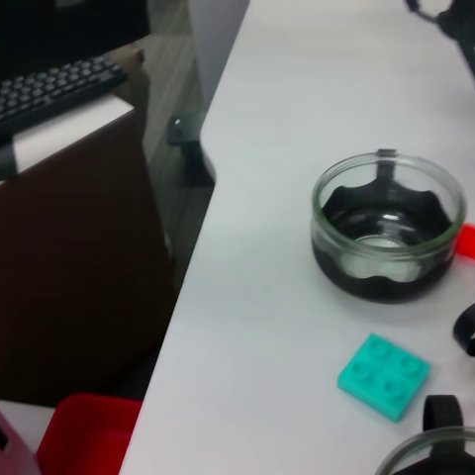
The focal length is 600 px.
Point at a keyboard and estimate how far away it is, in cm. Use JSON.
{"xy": [11, 99], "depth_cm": 82.5}
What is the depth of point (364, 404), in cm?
27.4
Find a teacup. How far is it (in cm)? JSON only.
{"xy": [388, 226], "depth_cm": 34.2}
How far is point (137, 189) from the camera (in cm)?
93.4
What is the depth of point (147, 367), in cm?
116.5
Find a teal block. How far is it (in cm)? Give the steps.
Pixel: (385, 376)
Opposite edges: (366, 403), (401, 347)
Size in the image = sqrt((401 - 366)**2 + (403 - 347)**2) = 66 px
Physical size ~ 3.2 cm
Distance from the camera = focal length * physical size / size in the image = 600 * 3.2 / 66 = 29.1 cm
